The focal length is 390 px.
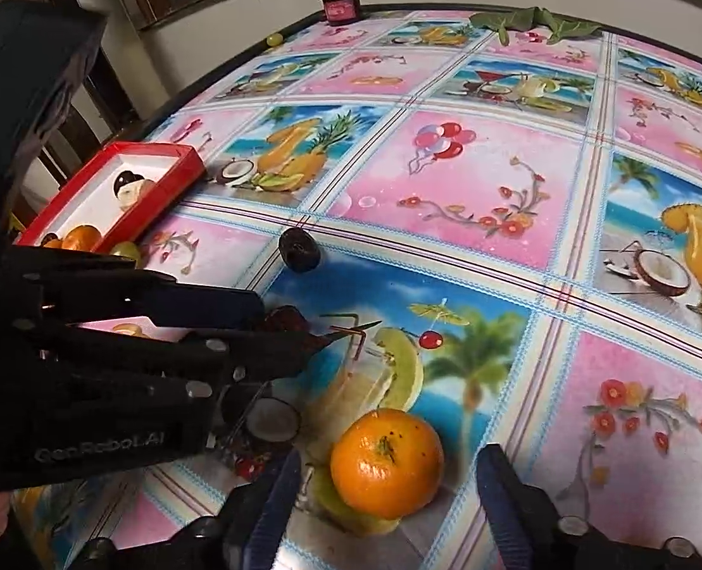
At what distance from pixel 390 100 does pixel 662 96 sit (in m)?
0.272

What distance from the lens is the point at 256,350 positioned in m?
0.138

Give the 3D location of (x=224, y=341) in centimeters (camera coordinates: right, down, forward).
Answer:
(-4.4, 1.8, 12.9)

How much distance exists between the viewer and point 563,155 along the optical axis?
216 millimetres

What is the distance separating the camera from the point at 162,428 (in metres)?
0.081

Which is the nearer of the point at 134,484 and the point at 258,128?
the point at 134,484

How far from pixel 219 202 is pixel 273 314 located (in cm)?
12.9

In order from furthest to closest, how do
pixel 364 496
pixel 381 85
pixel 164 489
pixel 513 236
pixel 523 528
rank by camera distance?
pixel 381 85, pixel 513 236, pixel 164 489, pixel 364 496, pixel 523 528

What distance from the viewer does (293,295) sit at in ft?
0.625

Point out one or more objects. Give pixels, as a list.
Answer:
- small red box (342, 5)

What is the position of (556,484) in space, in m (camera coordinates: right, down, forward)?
(0.072, 0.068, 0.110)

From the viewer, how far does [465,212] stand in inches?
7.83

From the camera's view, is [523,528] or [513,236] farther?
[513,236]

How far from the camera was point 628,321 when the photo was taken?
0.456ft

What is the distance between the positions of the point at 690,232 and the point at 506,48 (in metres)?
0.307

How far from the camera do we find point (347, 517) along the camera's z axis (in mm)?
121

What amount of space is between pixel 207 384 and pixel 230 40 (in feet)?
6.263

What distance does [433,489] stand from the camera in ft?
0.340
